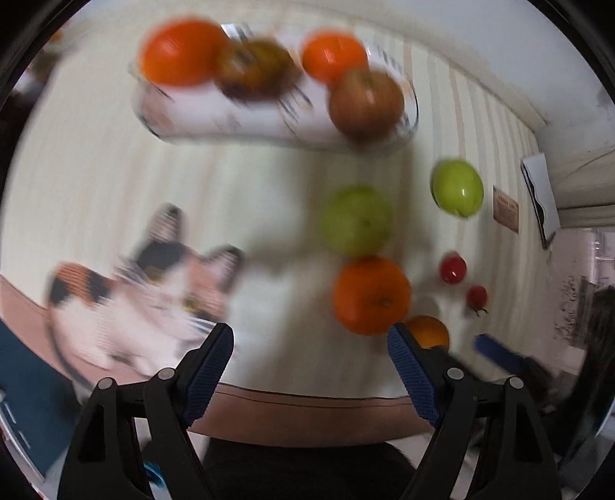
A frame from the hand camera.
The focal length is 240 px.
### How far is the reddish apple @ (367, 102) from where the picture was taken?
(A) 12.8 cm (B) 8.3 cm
A

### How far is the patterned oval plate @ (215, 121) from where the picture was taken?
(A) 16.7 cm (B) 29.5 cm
A

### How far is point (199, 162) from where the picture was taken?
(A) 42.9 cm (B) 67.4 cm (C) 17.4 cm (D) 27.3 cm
C

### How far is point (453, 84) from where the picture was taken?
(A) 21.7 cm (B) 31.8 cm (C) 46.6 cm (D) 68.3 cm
A

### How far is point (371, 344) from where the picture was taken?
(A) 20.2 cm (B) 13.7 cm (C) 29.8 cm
A

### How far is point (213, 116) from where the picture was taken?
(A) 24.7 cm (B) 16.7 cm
B

